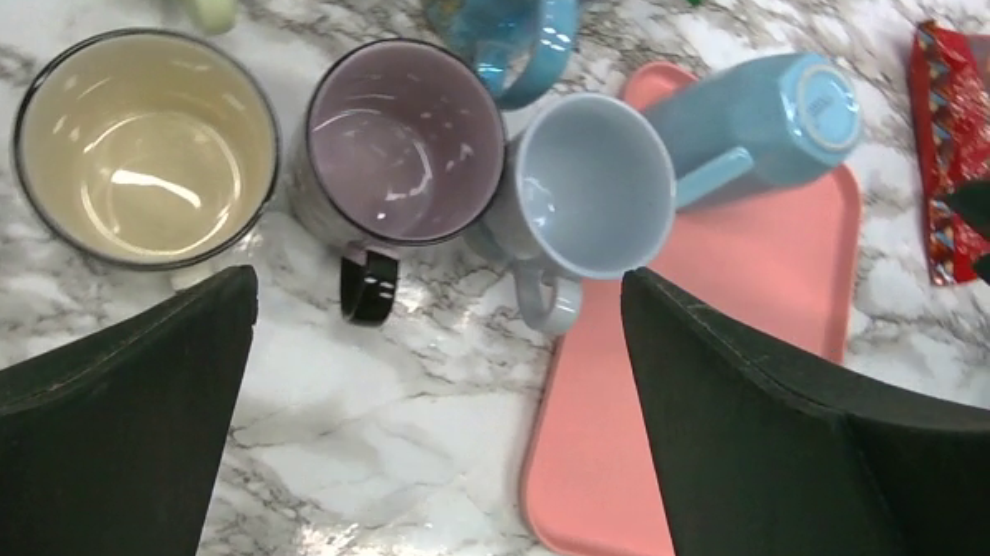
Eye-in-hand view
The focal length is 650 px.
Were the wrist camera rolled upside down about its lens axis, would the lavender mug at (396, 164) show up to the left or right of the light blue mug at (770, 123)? right
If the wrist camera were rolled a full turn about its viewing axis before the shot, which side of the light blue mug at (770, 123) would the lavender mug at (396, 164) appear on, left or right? left
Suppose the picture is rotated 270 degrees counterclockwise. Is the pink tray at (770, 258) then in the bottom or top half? bottom
